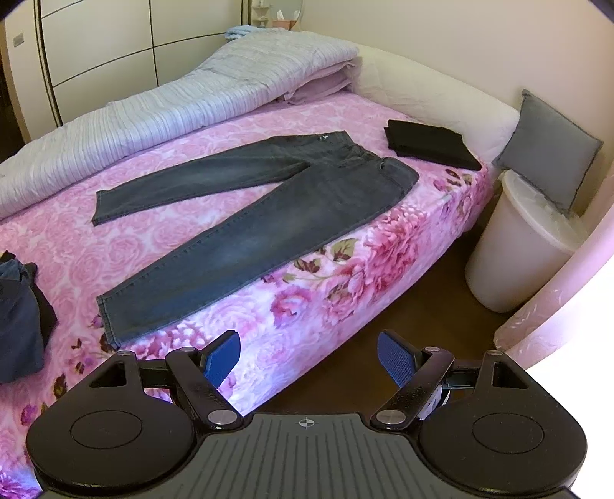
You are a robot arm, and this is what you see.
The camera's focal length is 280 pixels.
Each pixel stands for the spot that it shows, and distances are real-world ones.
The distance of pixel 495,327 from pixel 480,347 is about 16.0 cm.
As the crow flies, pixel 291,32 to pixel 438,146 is 108.0 cm.
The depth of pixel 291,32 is 121.1 cm.
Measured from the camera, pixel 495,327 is 110.5 cm away.
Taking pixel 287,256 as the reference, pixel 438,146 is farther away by 31.3 cm.
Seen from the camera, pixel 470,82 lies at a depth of 98.8 cm.
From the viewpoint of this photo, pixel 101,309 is 48.1 cm away.
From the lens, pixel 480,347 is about 104.2 cm away.
